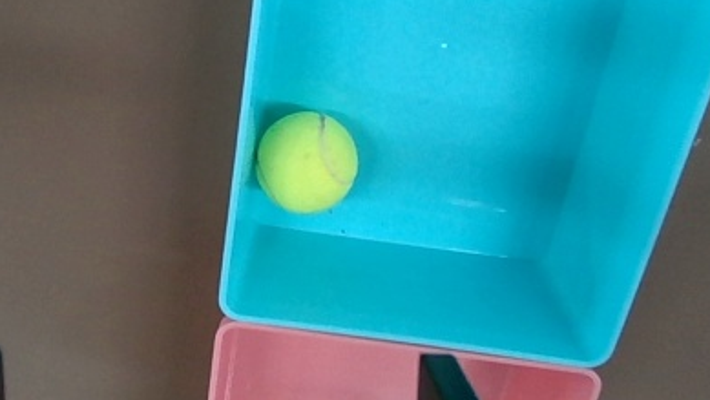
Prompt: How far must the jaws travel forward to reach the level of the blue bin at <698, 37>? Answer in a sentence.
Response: In the pointing direction, the distance still to close between the jaws and the blue bin at <698, 37> is 0.211 m.

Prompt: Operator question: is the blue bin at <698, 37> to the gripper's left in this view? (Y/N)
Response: N

